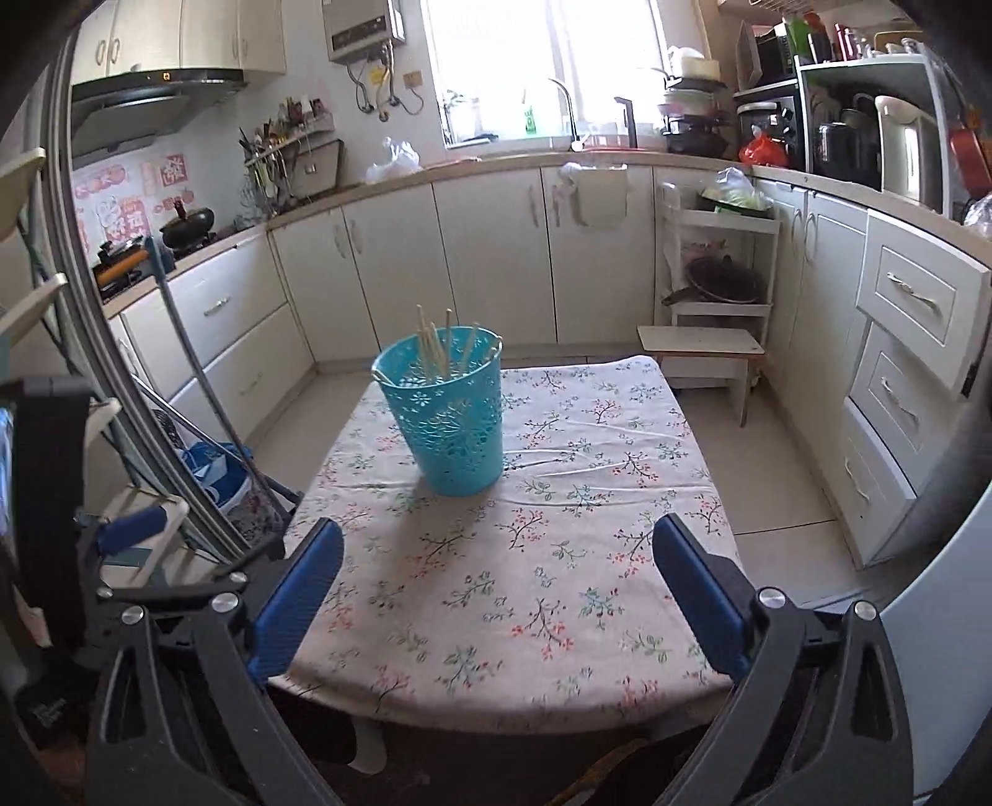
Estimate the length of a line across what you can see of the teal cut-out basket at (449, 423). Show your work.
Real size ≈ 11.2 cm
Edges: (392, 413), (501, 412)
Apparent size = √((501 - 392)² + (413 - 412)²) = 109 px
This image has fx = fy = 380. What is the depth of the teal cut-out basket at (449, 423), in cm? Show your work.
Distance = focal length × real size / apparent size = 380 × 11.2 / 109 = 39.0 cm
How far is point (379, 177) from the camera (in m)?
1.227
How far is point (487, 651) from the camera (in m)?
0.276
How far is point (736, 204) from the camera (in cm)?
79.6
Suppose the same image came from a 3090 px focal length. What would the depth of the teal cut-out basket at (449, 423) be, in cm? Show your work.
Distance = focal length × real size / apparent size = 3090 × 11.2 / 109 = 317.5 cm
